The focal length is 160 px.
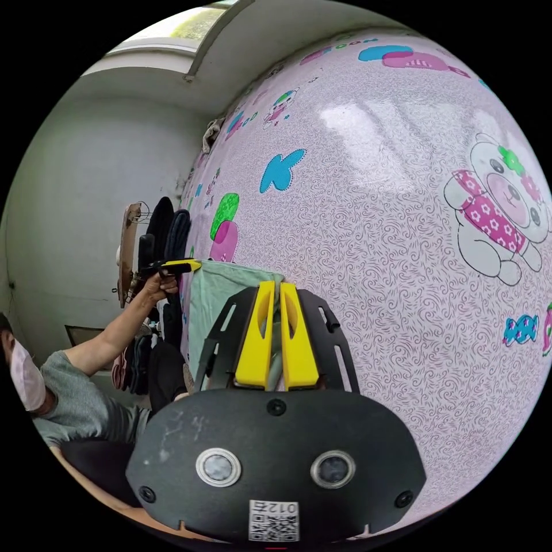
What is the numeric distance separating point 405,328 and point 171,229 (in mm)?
1260

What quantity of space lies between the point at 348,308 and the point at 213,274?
43.2cm

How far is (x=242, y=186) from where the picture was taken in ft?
1.571

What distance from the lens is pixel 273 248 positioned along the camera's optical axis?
32.4cm

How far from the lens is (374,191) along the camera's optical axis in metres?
0.182

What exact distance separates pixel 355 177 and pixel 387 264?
0.144 meters

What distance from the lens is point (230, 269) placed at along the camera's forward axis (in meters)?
0.419

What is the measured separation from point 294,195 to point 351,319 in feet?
0.823

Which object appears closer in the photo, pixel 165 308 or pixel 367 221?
pixel 367 221

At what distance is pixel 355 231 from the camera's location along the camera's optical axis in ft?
0.666

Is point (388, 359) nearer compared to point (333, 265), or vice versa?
point (388, 359)

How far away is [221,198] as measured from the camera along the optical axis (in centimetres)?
60.6

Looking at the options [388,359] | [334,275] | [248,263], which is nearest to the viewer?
[388,359]

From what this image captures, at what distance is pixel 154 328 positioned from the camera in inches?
55.88

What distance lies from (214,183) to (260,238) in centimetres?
65.5

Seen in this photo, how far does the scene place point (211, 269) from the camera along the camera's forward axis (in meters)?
0.511

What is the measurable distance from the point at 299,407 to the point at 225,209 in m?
0.630

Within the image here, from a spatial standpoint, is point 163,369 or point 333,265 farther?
point 163,369

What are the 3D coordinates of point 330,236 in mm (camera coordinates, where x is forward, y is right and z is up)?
(232, 80, 70)

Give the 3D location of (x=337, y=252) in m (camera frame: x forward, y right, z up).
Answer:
(0.221, 0.086, 0.043)

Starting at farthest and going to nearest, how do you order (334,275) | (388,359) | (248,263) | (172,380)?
(172,380)
(248,263)
(334,275)
(388,359)

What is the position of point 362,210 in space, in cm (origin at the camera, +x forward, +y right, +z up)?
(19.5, 11.8, 10.0)

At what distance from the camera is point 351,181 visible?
0.209m
